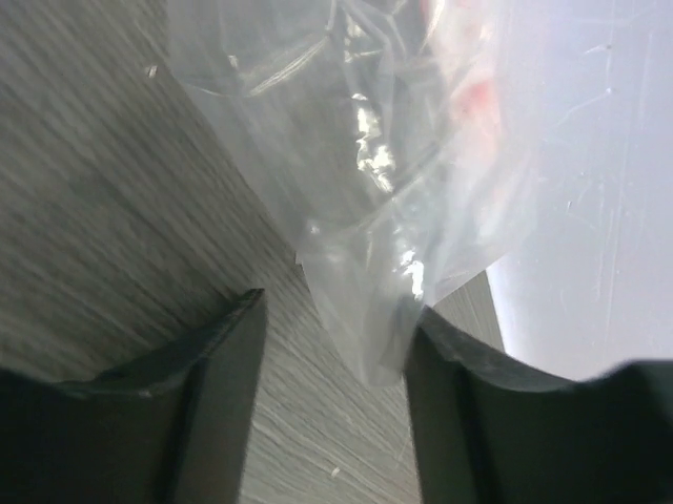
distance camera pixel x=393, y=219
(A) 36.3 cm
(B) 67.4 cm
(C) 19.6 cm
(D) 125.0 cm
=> (C) 19.6 cm
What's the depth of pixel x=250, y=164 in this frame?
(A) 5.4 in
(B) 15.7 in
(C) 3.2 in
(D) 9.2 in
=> (A) 5.4 in
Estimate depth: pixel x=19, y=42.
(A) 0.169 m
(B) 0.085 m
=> (B) 0.085 m
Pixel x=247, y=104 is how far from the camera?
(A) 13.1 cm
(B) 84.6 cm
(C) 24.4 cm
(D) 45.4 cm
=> (A) 13.1 cm
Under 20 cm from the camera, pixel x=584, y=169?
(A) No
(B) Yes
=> (A) No
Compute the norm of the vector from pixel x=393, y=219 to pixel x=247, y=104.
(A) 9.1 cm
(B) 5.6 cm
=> (A) 9.1 cm
